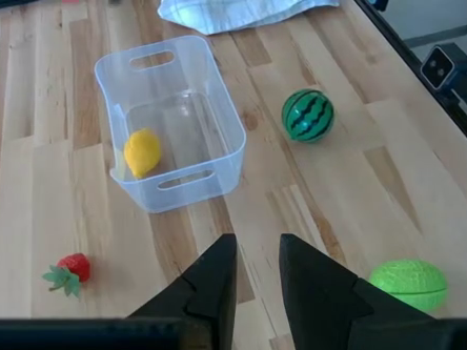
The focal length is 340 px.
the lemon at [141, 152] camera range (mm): 393
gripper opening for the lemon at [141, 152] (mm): 46
